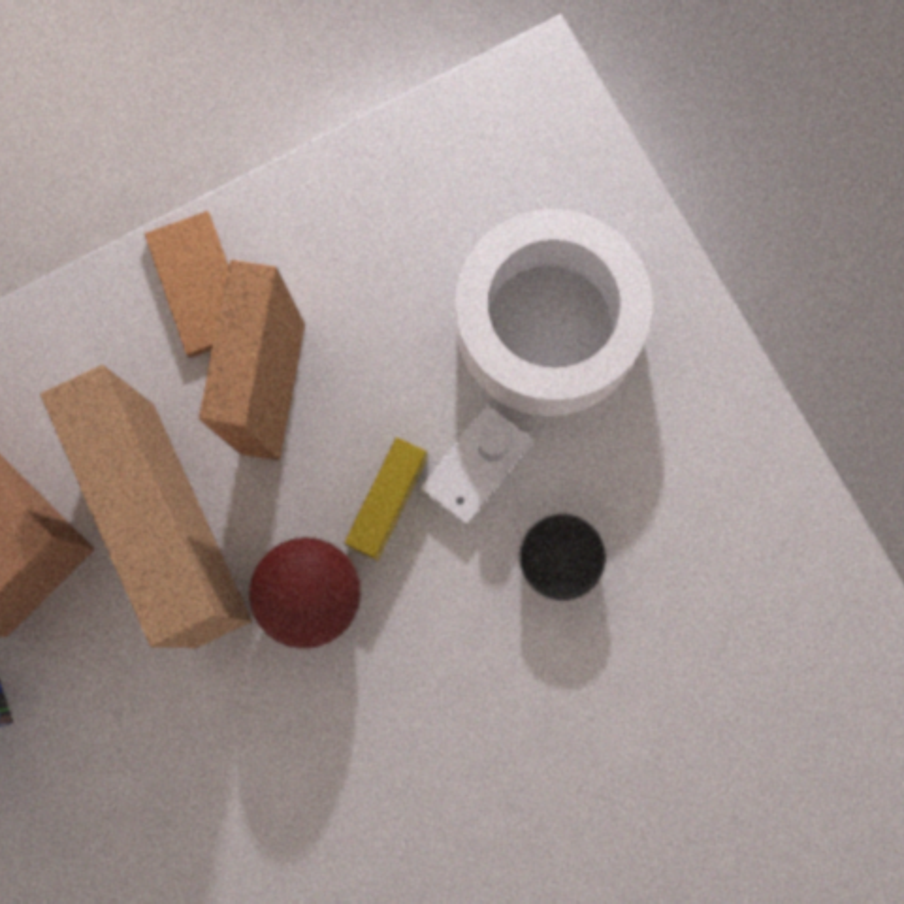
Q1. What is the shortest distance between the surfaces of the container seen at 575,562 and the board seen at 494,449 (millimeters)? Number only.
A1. 31

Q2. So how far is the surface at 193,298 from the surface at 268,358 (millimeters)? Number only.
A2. 114

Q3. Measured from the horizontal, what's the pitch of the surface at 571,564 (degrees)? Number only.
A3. 0

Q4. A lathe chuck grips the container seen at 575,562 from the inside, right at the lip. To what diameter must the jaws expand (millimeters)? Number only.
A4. 47

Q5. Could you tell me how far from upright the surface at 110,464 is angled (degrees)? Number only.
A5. 90

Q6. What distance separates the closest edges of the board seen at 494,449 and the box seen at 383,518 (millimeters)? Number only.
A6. 4

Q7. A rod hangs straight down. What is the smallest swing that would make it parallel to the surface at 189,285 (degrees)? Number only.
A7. 90

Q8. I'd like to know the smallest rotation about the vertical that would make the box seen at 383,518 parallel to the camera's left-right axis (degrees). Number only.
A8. 64

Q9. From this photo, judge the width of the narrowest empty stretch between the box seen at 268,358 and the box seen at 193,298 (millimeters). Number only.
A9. 5

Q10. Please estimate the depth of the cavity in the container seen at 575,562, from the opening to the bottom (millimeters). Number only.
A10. 19

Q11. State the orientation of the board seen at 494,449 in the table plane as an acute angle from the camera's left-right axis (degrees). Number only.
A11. 52

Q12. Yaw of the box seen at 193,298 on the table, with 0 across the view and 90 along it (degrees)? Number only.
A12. 69

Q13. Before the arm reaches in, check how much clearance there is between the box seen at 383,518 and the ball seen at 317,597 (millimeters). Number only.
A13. 4

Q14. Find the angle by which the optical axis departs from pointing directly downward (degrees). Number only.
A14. 10

